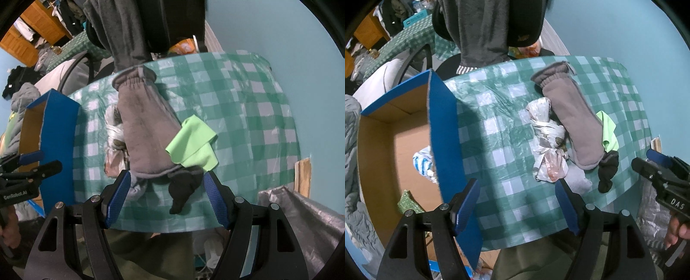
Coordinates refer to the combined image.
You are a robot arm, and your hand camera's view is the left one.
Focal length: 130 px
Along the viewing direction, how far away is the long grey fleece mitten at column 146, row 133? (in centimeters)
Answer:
21.3 cm.
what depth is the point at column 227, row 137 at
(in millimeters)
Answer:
228 mm.
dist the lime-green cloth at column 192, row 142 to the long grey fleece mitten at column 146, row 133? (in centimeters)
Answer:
7.6 cm.
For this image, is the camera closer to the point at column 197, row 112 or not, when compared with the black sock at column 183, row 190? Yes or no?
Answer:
No.
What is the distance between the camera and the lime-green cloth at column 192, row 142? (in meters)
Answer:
0.219 m.
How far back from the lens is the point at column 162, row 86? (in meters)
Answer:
0.273 m.
